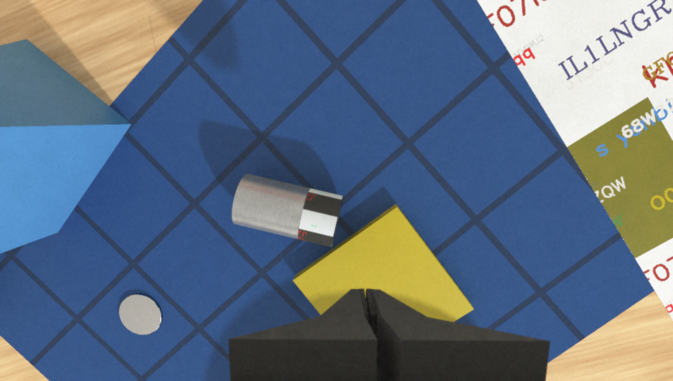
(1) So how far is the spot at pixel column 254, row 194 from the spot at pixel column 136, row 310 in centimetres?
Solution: 11.2
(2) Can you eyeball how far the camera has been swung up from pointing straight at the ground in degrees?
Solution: 12
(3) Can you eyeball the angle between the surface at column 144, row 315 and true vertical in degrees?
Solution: 90
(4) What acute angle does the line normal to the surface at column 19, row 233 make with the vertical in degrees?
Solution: 90
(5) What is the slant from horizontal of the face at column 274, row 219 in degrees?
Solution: 11
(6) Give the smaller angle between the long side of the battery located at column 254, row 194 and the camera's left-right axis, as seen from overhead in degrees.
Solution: 12
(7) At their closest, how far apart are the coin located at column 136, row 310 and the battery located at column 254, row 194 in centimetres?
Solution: 7.7
